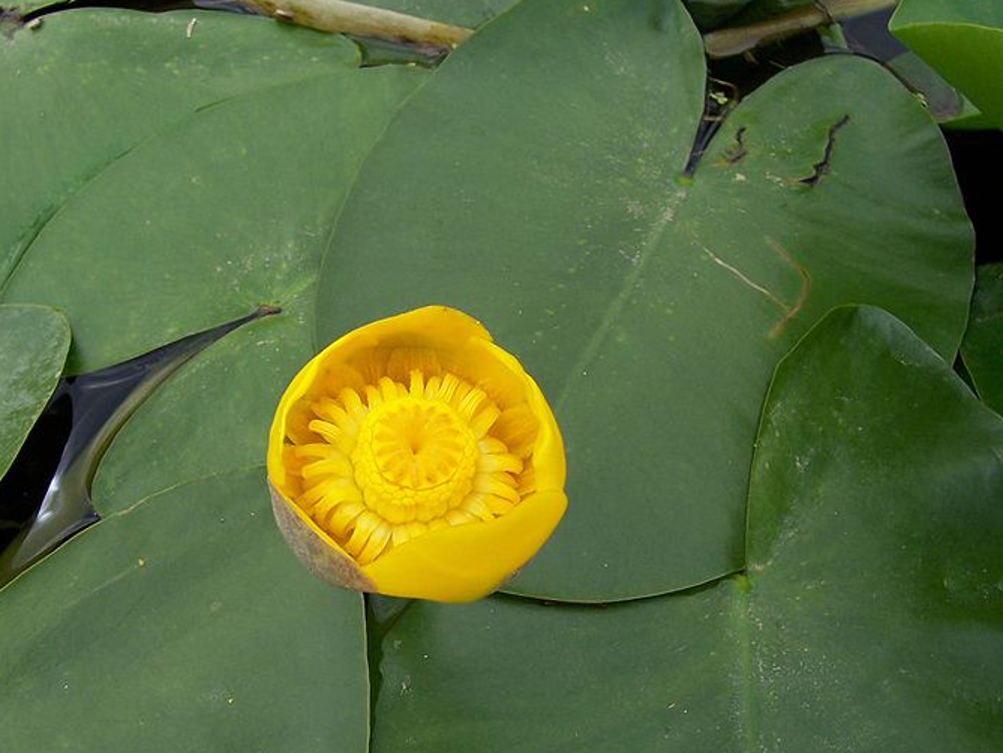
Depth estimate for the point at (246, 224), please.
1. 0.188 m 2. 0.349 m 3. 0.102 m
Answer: 2
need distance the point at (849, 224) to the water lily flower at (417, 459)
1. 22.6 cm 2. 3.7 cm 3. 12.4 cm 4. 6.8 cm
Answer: 3
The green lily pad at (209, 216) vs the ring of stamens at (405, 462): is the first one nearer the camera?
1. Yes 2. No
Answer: 2
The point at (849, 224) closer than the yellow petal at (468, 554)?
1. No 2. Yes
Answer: 1
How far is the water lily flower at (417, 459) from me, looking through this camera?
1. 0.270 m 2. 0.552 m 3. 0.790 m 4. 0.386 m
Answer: 1
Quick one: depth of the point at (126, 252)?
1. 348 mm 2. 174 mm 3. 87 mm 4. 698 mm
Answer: 1
